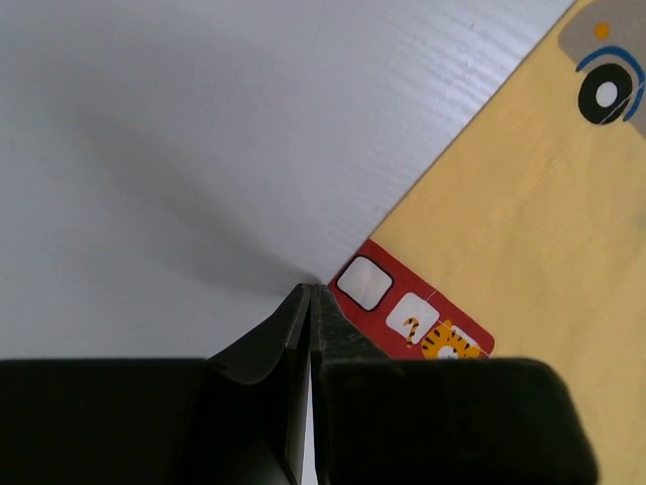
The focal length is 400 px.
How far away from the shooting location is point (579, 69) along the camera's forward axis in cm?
12.2

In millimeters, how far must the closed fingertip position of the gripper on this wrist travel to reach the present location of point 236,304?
29

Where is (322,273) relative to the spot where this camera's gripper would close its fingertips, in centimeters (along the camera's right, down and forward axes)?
(0.5, -0.7, -0.4)

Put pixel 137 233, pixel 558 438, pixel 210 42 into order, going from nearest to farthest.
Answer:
pixel 558 438, pixel 210 42, pixel 137 233

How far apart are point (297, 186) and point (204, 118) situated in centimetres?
3.7

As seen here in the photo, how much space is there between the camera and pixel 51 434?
0.099 ft

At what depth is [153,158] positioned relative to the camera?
131mm

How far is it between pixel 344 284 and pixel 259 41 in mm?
85

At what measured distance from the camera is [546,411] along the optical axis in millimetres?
31

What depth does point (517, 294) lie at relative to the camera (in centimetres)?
14.8

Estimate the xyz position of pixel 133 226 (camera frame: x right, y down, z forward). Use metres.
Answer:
(-0.068, -0.008, 0.139)

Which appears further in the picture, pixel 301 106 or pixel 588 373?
pixel 588 373

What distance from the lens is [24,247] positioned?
0.465ft

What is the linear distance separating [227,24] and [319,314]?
90mm

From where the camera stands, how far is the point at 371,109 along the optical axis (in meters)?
0.126

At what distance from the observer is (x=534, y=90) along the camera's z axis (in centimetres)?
12.4

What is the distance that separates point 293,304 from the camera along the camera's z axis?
0.118 metres

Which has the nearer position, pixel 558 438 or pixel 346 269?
pixel 558 438

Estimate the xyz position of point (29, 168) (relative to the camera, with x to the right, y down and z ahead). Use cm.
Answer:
(-10.0, -2.7, 13.2)

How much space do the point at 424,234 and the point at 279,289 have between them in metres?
0.057

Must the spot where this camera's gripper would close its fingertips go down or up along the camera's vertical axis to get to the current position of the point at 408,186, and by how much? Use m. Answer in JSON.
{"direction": "up", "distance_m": 0.037}

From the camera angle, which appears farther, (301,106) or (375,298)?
(375,298)

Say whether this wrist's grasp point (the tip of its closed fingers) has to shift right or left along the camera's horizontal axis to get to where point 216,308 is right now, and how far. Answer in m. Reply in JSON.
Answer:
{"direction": "left", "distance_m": 0.036}

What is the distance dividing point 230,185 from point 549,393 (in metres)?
0.119

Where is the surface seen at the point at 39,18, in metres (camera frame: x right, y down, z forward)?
(-0.085, -0.068, 0.117)

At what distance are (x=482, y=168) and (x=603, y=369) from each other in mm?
102

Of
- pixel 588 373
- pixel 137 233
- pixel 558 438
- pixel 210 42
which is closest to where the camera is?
pixel 558 438
